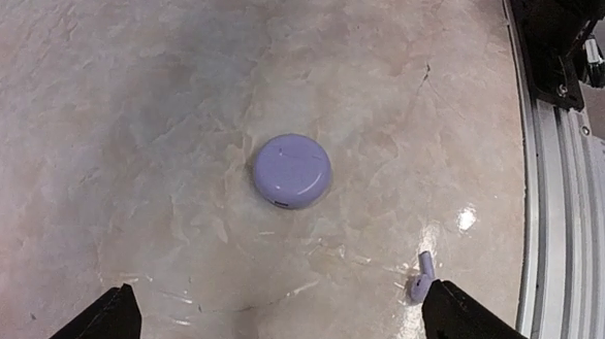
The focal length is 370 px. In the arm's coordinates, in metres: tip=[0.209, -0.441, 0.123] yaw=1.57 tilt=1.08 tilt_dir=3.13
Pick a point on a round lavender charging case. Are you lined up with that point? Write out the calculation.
Round lavender charging case: at (292, 171)
Where the gripper would land if lowered vertically: (274, 333)
Error right in the picture ~ 0.011 m
Error up in the picture ~ 0.095 m
Picture right, in the arm's axes = (cos(yaw), sin(yaw)) = (cos(1.57), sin(1.57)) = (0.001, 1.000)
Picture up, in the arm's axes = (-sin(yaw), cos(yaw)) = (-1.000, 0.001)
Move = error right * picture right + error up * picture up = 0.011 * (0.001, 1.000) + 0.095 * (-1.000, 0.001) = (-0.095, 0.011) m
Target = tip + move = (0.209, -0.441) + (-0.095, 0.011) = (0.114, -0.430) m
Distance to move = sqrt((-0.095)**2 + 0.011**2) = 0.096 m
Lined up (within 0.02 m)? 0.096 >= 0.02, so no
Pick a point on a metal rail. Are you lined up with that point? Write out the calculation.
Metal rail: at (553, 221)
Where the gripper would land if lowered vertically: (274, 333)
Error right in the picture ~ 0.217 m
Error up in the picture ~ 0.054 m
Picture right, in the arm's axes = (cos(yaw), sin(yaw)) = (cos(1.57), sin(1.57)) = (0.001, 1.000)
Picture up, in the arm's axes = (-sin(yaw), cos(yaw)) = (-1.000, 0.001)
Move = error right * picture right + error up * picture up = 0.217 * (0.001, 1.000) + 0.054 * (-1.000, 0.001) = (-0.054, 0.217) m
Target = tip + move = (0.209, -0.441) + (-0.054, 0.217) = (0.155, -0.224) m
Distance to move = sqrt((-0.054)**2 + 0.217**2) = 0.224 m
Lined up (within 0.02 m)? 0.224 >= 0.02, so no
